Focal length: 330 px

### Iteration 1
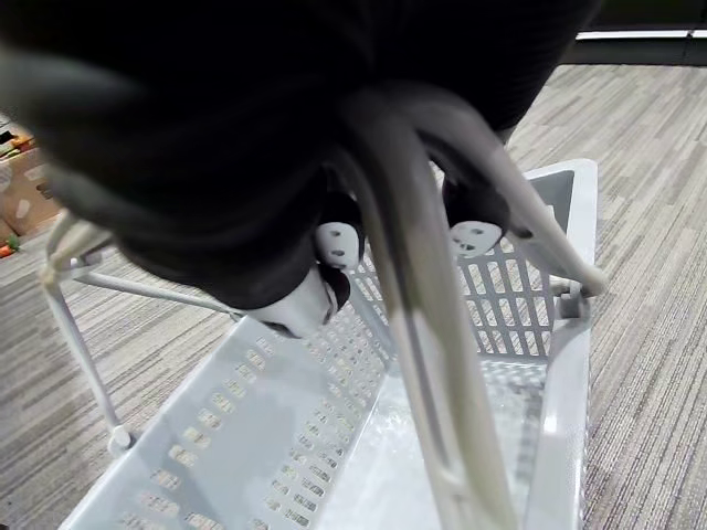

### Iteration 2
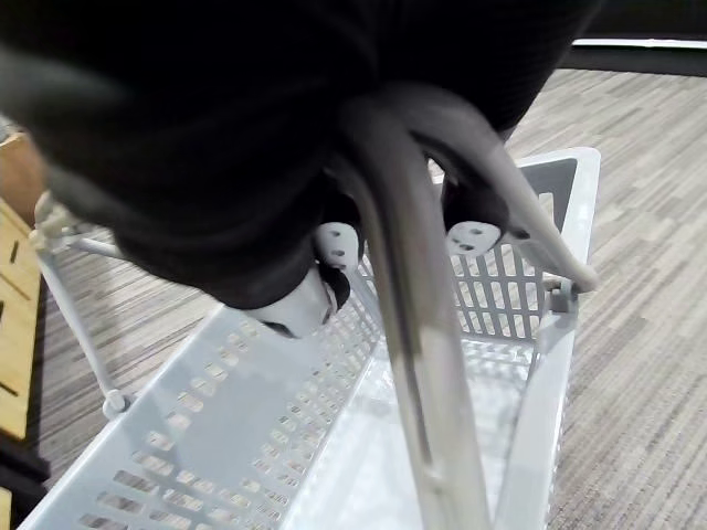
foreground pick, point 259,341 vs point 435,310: point 435,310
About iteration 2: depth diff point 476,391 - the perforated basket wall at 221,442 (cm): 9.9
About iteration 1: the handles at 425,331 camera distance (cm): 7.0
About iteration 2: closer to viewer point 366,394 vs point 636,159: point 366,394
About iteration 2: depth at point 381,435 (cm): 35.4
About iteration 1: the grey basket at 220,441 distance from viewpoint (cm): 26.6
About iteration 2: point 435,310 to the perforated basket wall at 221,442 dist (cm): 26.7
